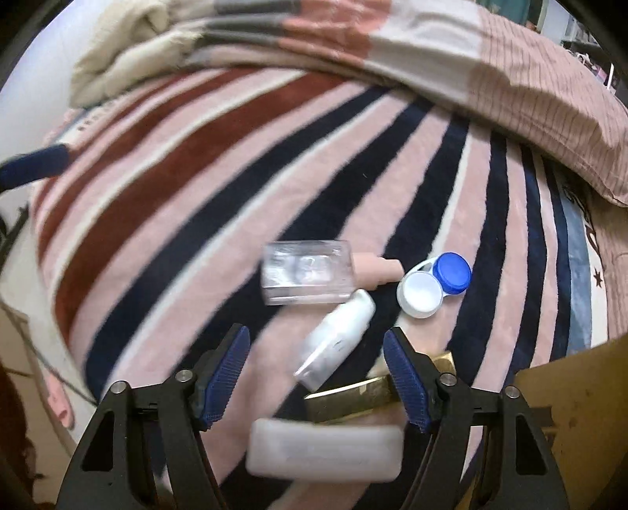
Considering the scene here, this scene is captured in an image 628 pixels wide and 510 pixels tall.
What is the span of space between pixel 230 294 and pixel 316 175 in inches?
4.79

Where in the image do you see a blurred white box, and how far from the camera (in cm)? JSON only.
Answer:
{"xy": [325, 447], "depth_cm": 10.2}

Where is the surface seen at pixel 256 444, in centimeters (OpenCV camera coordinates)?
(-3.1, 9.5, 10.2)

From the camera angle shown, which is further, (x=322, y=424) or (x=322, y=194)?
(x=322, y=194)

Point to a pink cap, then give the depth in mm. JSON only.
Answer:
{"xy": [375, 270], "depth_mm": 146}

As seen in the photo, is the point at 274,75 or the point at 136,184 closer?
the point at 136,184

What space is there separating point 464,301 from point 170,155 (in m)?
0.309

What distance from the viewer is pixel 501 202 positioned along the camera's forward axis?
0.668 ft

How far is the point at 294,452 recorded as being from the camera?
3.94 inches

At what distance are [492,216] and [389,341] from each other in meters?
0.189

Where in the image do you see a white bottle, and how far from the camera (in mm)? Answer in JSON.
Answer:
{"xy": [337, 337], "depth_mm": 124}

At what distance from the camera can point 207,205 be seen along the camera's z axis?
0.588 ft

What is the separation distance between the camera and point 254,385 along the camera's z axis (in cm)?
12.8

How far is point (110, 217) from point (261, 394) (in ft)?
0.701

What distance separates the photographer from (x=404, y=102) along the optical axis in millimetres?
285

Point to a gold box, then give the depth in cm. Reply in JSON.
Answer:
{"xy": [349, 396], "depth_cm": 11.5}

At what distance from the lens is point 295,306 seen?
0.150 m

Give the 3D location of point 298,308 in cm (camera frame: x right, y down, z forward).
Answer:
(-0.9, 2.6, 15.0)

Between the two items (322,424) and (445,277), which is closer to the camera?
(322,424)

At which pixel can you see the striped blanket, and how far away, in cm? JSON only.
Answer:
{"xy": [204, 188], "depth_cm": 18.6}

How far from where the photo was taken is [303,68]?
0.316m

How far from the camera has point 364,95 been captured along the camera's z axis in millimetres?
283
